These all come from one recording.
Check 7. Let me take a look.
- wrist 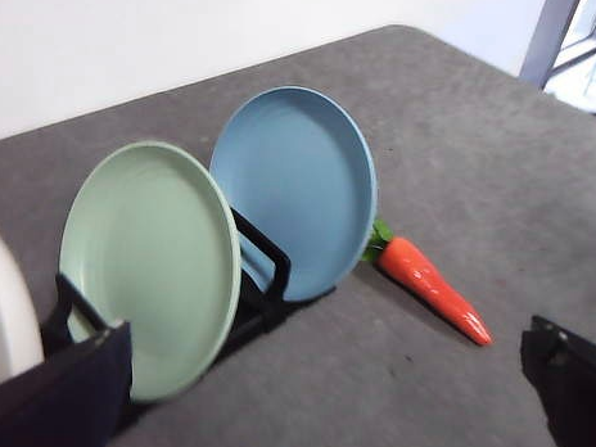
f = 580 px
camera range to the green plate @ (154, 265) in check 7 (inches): 19.5
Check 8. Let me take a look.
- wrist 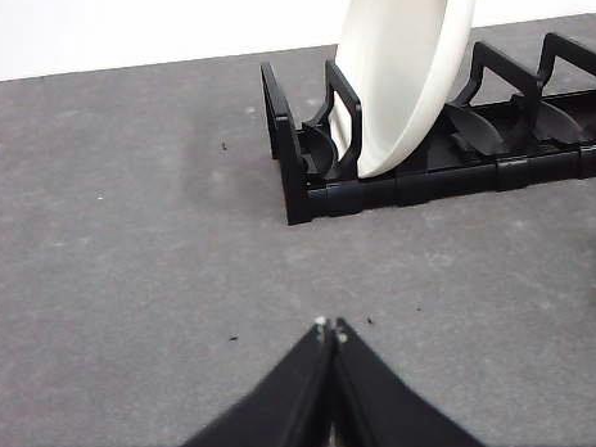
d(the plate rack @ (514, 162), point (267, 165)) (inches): 7.5
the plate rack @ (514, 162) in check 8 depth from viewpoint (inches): 15.9
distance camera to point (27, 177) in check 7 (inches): 27.0
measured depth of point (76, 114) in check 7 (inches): 31.4
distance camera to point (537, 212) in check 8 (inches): 15.1
